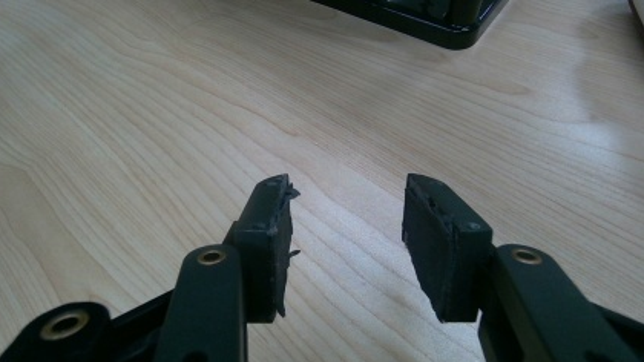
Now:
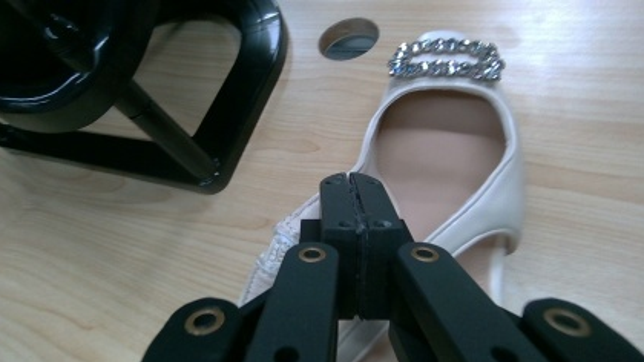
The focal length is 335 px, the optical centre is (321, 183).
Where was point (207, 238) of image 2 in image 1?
[447, 88]
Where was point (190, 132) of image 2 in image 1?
out of view
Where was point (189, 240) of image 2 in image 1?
[422, 84]
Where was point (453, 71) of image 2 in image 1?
out of view
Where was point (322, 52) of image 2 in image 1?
out of view
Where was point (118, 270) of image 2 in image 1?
[330, 91]
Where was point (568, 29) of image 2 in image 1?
out of view
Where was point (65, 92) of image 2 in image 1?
out of view
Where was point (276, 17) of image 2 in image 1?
out of view
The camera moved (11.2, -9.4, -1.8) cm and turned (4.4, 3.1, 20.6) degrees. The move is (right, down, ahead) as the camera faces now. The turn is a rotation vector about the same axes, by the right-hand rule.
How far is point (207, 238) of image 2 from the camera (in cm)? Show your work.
Same point in image 1: (447, 88)
Lens distortion: small
Without the rotation = (447, 88) rotated by (-4.4, -3.1, -20.6) degrees = (389, 83)
Shift in x = 389 - 207 = 182 px
Pixels from centre = 389 - 321 = 68 px
Depth = (focal length * move right - pixels from centre * move ahead) / shift = (335 * 11.2 - 68 * (-1.8)) / 182 = (3752 - (-122.4)) / 182 = 3874.4 / 182 = 21.3 cm
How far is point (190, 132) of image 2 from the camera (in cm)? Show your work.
Same point in image 1: out of view, so can't triangulate
Depth ~ 26.5 cm
